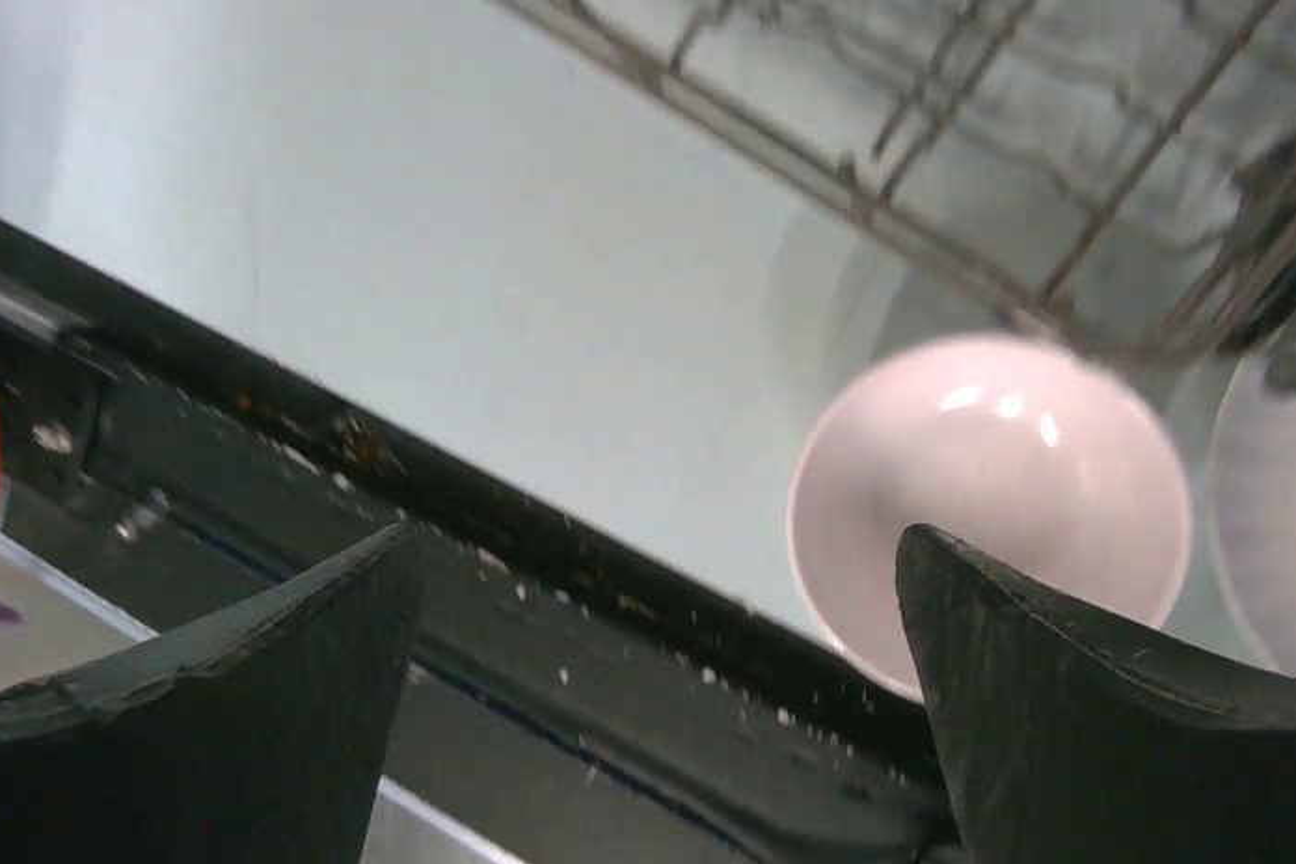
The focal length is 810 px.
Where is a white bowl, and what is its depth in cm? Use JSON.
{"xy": [985, 438], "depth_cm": 27.5}
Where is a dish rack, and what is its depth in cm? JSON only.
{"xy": [1220, 129], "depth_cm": 24.0}
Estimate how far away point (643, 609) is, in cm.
32.5
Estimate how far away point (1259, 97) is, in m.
0.236
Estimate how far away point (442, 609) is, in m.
0.345
